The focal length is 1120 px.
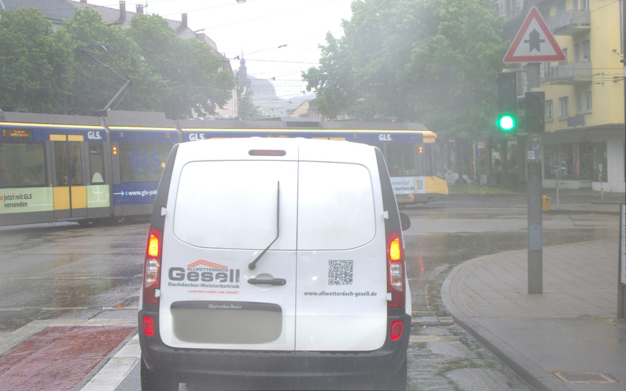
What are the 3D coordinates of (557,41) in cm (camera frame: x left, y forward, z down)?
(-323, 1467, -195)

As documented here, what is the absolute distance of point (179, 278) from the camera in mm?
6827

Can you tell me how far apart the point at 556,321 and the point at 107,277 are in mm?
6560

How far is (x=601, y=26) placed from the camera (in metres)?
11.7

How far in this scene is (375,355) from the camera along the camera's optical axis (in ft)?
22.4

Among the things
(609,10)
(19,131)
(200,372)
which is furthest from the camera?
(19,131)

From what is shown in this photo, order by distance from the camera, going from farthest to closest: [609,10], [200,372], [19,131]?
[19,131], [609,10], [200,372]

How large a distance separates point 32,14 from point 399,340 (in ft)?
249

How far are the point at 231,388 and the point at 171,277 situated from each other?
0.78 m

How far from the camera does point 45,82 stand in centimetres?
7850

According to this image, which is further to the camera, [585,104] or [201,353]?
[585,104]

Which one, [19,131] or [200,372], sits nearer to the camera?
[200,372]

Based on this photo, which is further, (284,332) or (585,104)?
(585,104)

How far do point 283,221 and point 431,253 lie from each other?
924 millimetres

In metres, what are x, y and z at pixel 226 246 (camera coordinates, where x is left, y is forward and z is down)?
(0.52, 6.85, 0.34)

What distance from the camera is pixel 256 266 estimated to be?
271 inches

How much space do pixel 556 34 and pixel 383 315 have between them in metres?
8.77

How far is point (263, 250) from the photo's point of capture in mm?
6857

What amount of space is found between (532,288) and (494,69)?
49.2m

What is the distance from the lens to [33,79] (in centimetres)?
7646

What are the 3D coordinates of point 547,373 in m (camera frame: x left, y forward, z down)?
(-1.83, 8.61, 1.40)

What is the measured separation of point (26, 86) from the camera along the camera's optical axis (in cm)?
7676

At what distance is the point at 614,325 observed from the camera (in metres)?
11.7
